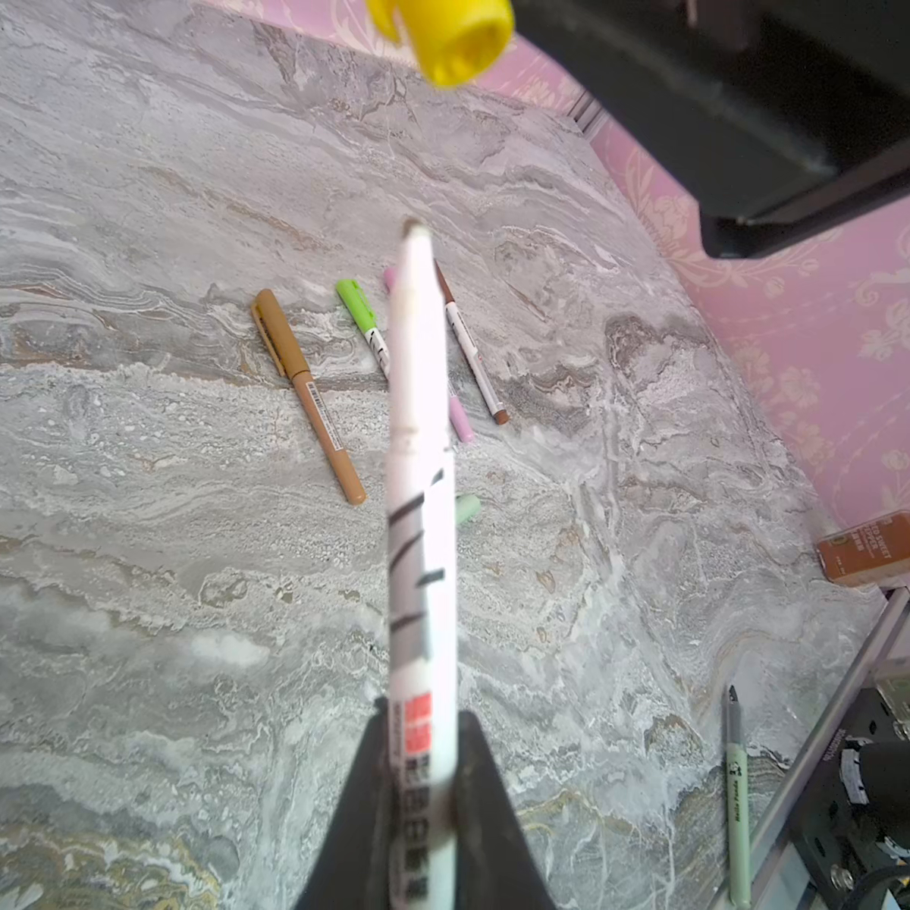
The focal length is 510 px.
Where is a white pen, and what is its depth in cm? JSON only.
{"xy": [419, 453], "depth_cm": 7.4}
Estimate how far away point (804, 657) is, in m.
0.440
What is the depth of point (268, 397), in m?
0.296
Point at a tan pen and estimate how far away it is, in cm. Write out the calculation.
Pixel: (268, 314)
Endpoints: (258, 294), (358, 503)
Size in the image = sqrt((358 - 258)^2 + (503 - 294)^2) = 232 px
True size: about 13.5 cm
Distance from the camera = focal length * true size / size in the image = 510 * 13.5 / 232 = 29.7 cm
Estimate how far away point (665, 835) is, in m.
0.297
